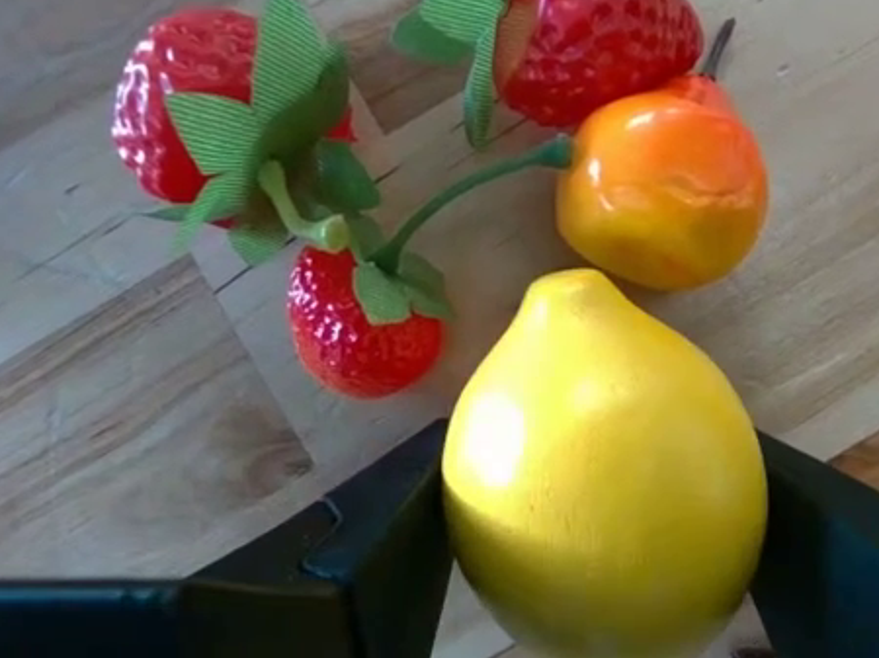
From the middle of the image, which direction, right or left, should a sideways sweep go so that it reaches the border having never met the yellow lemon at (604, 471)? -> Left
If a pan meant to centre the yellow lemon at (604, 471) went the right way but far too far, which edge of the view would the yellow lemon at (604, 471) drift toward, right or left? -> Left
